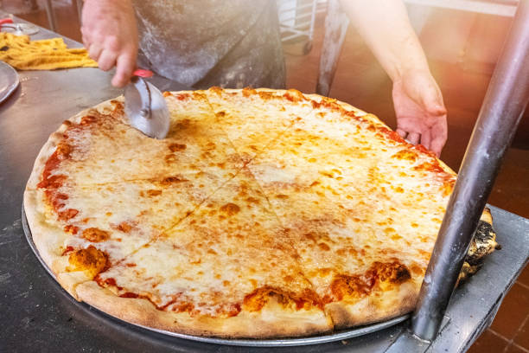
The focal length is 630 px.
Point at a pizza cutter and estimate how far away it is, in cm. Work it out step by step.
Position in the image: (146, 106)
Edges: (134, 72), (159, 138)
Size in pixels = √((159 − 134)² + (138 − 72)²) = 71 px
True size ≈ 10.8 cm
Distance = focal length × true size / size in pixels = 630 × 10.8 / 71 = 95.8 cm
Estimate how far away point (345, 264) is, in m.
0.737
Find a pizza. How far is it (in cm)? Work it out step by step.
Position in the image: (242, 215)
Edges: (24, 205), (491, 222)
Size in pixels = √((491 − 24)² + (222 − 205)²) = 467 px
True size ≈ 59.2 cm
Distance = focal length × true size / size in pixels = 630 × 59.2 / 467 = 79.9 cm
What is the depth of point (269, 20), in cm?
134.8
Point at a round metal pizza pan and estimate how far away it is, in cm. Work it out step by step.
Position in the image: (242, 343)
Edges: (35, 254), (405, 319)
Size in pixels = √((405 − 35)² + (319 − 254)²) = 376 px
True size ≈ 38.8 cm
Distance = focal length × true size / size in pixels = 630 × 38.8 / 376 = 65.0 cm
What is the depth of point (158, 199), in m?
0.821
